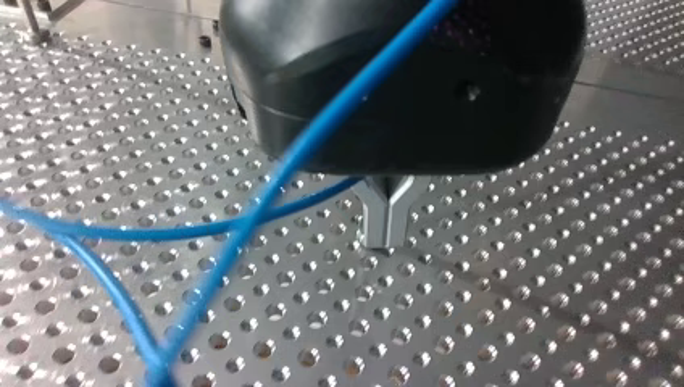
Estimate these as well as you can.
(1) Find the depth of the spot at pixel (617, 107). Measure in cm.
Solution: Approximately 39.9 cm.
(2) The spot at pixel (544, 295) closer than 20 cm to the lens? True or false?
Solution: False
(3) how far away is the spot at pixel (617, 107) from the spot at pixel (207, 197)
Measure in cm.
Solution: That's roughly 33.1 cm.
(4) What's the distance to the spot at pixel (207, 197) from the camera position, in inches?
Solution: It's roughly 11.0 in from the lens.
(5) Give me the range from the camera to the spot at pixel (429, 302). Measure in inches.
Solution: About 9.6 in from the camera.
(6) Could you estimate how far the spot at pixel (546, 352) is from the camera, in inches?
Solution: 9.1 in from the camera.
